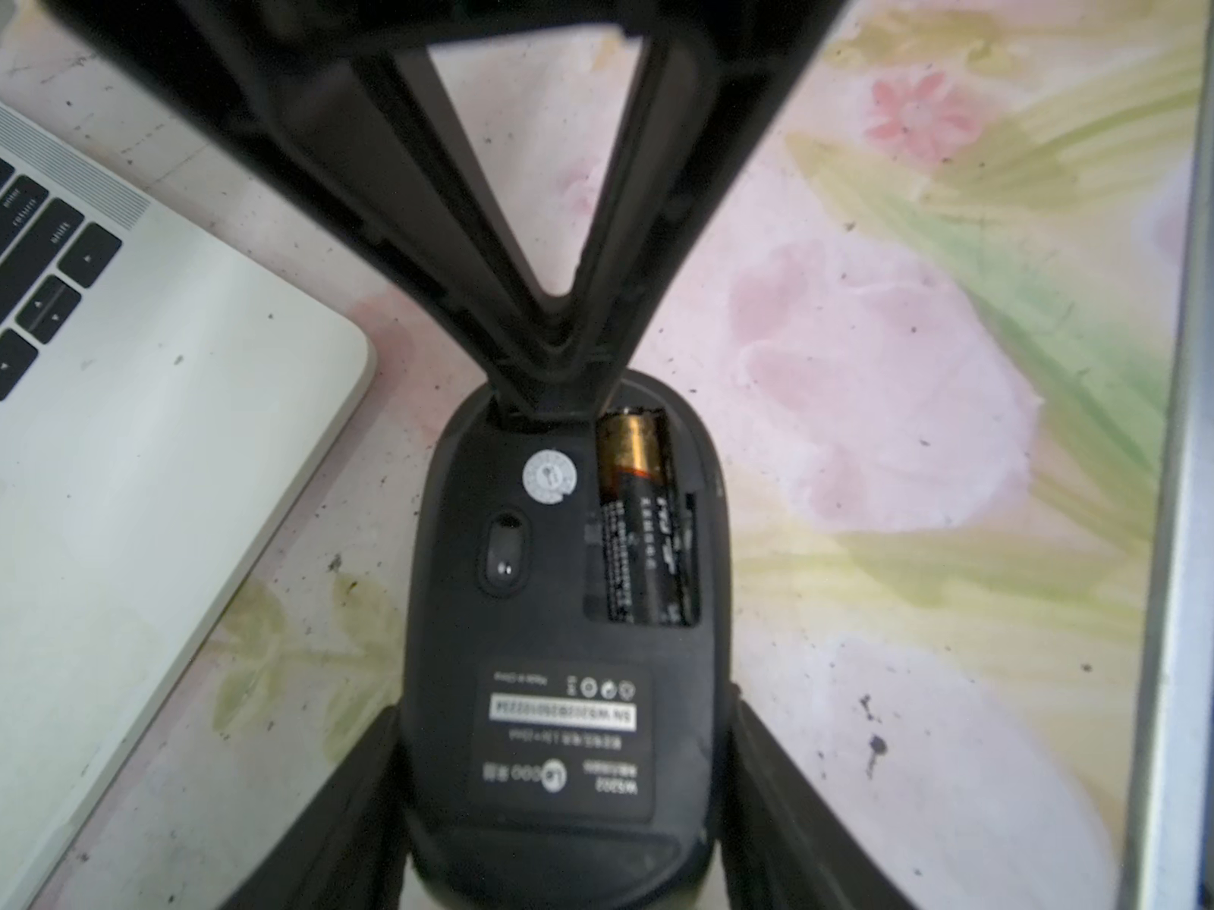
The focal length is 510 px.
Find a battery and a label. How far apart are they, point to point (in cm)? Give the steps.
Battery: pixel (633, 453), depth ≈ 9.7 cm
Label: pixel (563, 718), depth ≈ 8.0 cm
Difference in the image plane ≈ 4.1 cm
Depth difference = 9.7 − 8.0 = 1.7 cm
Distance = √(difference in the image plane² + depth difference²) = √(4.1² + 1.7²) = 4.4 cm
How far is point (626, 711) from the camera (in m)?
0.080
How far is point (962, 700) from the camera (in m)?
0.107
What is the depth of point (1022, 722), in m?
0.105
